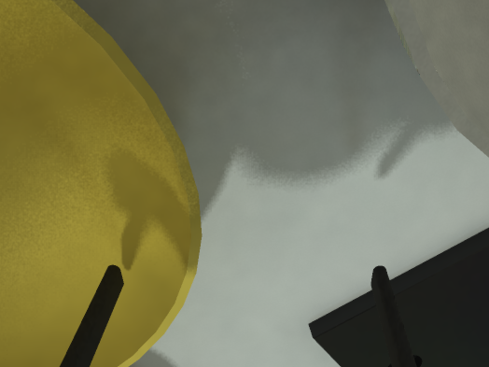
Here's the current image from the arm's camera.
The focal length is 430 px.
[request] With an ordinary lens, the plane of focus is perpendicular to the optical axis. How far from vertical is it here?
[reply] 55 deg
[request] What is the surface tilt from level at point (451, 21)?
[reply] 50 deg
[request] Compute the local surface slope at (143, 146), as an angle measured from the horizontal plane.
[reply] 48 deg
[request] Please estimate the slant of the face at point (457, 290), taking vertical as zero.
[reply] 90 deg
